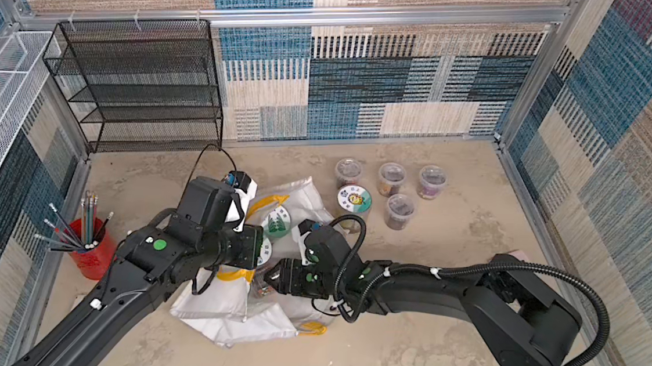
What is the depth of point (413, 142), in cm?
124.8
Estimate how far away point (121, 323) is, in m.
0.471
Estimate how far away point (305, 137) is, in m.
1.262
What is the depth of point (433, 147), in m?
1.221
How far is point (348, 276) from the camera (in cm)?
71.9
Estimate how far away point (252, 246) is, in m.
0.663
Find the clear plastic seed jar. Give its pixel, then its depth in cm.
(350, 169), 110.1 cm
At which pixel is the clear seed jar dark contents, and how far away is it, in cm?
(432, 178), 107.6 cm
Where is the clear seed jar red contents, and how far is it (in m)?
(392, 173), 1.086 m
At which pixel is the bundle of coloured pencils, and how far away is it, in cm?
(89, 201), 90.9 cm
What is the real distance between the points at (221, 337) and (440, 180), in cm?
62.6
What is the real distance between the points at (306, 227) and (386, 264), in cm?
20.5
